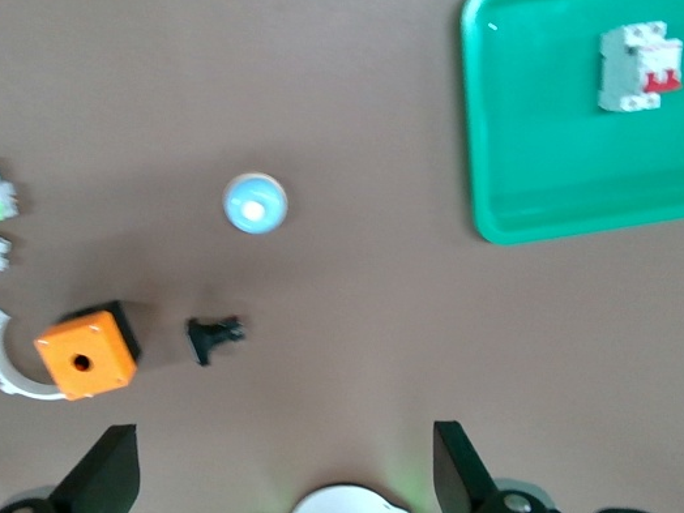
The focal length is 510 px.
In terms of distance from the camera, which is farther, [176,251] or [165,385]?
[165,385]

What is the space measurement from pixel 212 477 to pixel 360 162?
46.0 centimetres

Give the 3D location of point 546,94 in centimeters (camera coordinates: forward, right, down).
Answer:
(52.9, 21.2, -16.8)

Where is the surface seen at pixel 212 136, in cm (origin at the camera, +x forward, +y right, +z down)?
(52.0, -13.6, -12.5)

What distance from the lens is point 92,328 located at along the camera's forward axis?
0.514m

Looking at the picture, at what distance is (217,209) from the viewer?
0.547 metres

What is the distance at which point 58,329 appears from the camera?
52.6 centimetres

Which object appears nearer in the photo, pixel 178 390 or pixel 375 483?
pixel 178 390

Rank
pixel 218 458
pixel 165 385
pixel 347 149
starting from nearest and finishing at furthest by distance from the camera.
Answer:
1. pixel 347 149
2. pixel 165 385
3. pixel 218 458

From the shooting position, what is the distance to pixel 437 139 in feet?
1.765

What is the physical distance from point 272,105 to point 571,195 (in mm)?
341

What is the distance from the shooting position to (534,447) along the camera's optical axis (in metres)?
0.687

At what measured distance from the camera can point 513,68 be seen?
51.8 cm

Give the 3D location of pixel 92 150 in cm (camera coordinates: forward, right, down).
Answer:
(51.6, -26.3, -11.1)

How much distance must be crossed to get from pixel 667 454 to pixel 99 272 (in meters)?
0.775

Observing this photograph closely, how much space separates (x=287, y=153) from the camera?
20.94 inches

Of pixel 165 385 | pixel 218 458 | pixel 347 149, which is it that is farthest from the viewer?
pixel 218 458

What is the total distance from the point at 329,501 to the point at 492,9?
610 mm

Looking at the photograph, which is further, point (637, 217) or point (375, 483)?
point (375, 483)

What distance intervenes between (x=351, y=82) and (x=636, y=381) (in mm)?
520

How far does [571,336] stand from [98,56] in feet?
2.028

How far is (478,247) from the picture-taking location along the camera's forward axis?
584mm

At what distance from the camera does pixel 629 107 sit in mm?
500
